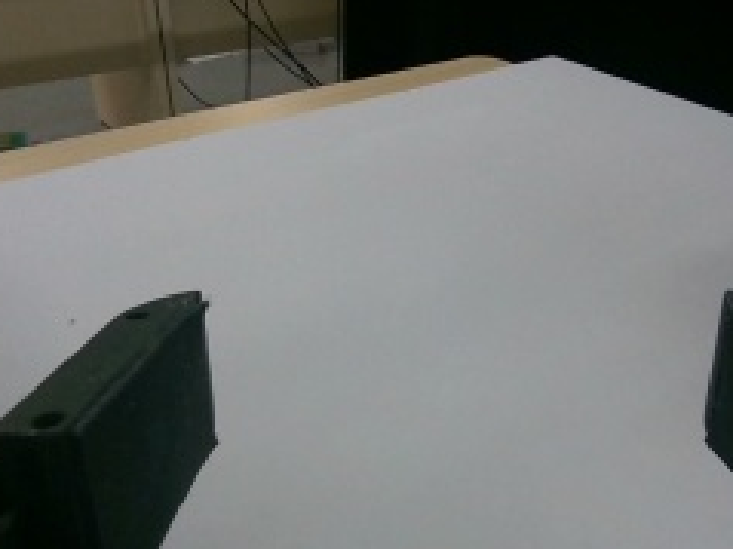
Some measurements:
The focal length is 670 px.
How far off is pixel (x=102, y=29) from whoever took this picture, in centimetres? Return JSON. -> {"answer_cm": 155.6}
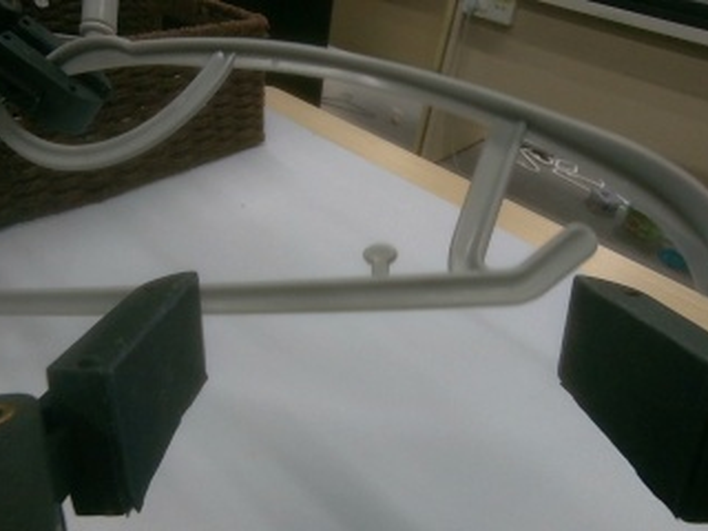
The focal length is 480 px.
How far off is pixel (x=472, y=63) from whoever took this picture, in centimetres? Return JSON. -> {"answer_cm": 165.0}
